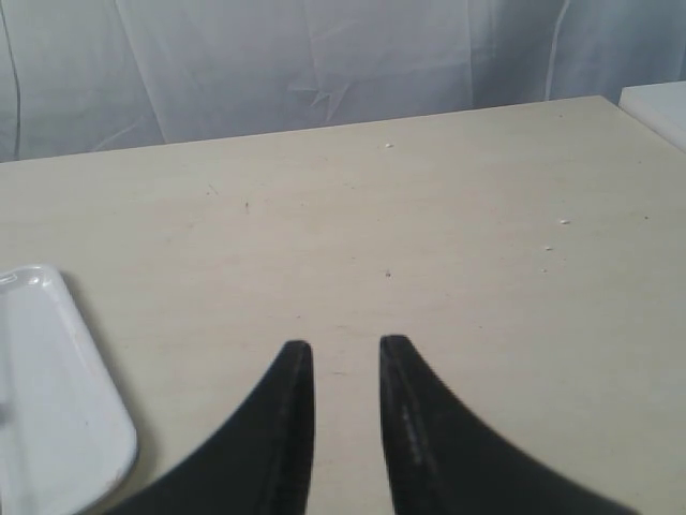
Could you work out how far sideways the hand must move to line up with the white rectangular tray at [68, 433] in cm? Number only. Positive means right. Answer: -15.4
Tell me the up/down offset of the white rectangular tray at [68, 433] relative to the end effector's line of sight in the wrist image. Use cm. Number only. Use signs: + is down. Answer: 13.5
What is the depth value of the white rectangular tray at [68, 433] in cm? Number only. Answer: 30.1
